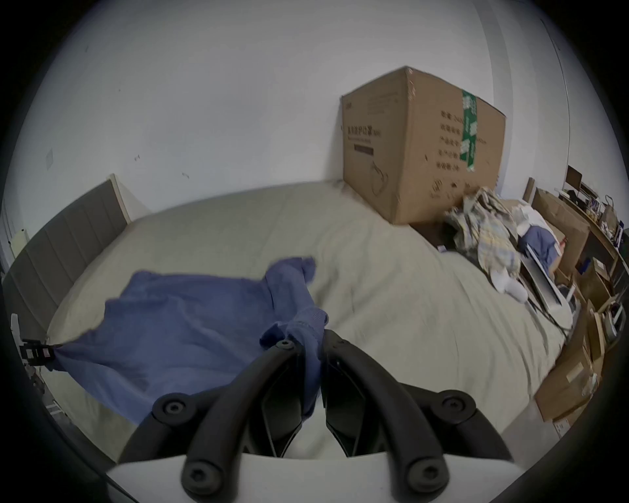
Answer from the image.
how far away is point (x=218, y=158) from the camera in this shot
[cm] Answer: 84.8 cm.
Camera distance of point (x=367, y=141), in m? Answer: 0.627 m.
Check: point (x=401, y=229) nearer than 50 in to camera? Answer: Yes.
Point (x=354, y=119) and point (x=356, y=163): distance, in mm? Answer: 215 mm.
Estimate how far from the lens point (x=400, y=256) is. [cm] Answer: 42.9 cm.
